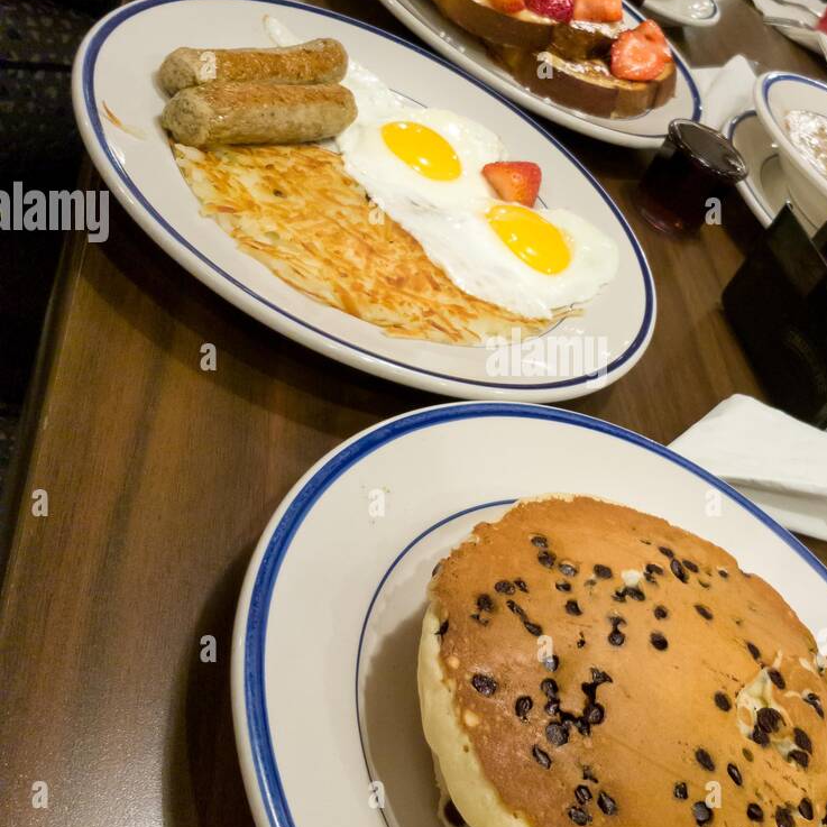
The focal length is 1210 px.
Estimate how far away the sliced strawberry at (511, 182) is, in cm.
68.8
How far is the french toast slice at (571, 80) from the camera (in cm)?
78.2
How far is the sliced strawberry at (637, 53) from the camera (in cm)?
81.1
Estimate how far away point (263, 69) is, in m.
0.611
